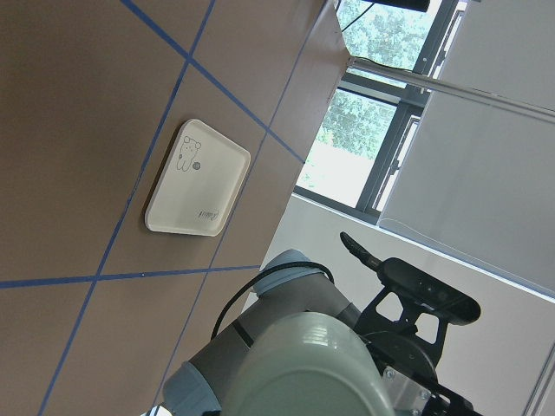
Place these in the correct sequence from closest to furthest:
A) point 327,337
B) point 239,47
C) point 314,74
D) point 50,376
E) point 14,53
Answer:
1. point 327,337
2. point 14,53
3. point 50,376
4. point 239,47
5. point 314,74

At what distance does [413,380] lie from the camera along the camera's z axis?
300 mm

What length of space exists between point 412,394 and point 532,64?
2.468 meters

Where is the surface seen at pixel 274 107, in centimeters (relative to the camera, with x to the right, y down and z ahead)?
(-0.8, -26.0, 101.9)

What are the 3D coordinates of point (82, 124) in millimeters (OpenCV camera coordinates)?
(-256, -112, 529)

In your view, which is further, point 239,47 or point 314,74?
point 314,74

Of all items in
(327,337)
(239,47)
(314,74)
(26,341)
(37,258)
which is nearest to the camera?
(327,337)

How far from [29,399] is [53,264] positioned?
0.804 feet

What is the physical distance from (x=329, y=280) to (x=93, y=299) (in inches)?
17.16

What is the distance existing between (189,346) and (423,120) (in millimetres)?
1874

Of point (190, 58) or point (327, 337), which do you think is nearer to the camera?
point (327, 337)

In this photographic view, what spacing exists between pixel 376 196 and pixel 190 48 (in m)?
2.121

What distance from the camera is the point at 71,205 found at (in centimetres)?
56.6

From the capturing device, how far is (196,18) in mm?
644

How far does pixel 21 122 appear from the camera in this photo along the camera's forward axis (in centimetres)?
45.5

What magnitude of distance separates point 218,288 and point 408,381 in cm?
91.6

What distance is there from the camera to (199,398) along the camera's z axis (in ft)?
1.306

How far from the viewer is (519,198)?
214.5 centimetres

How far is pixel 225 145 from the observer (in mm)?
871

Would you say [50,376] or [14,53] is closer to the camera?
[14,53]

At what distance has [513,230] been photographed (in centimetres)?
214.5

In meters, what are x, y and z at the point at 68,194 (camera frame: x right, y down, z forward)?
(-0.287, -0.021, 0.553)

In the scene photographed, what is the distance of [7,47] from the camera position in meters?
0.411
